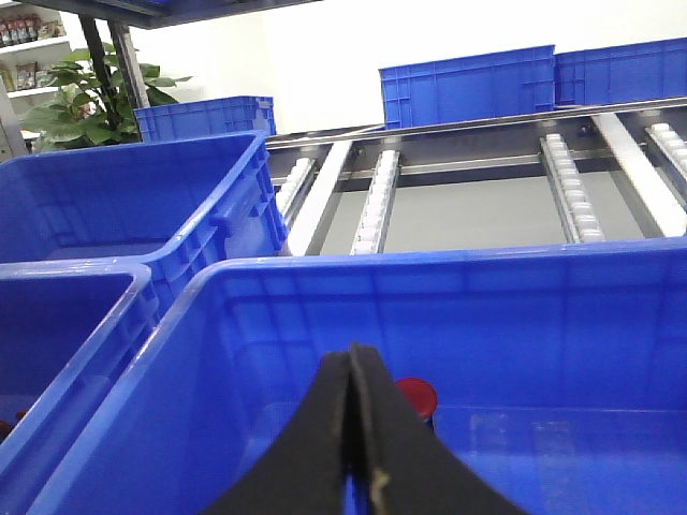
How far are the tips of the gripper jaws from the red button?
27.6 centimetres
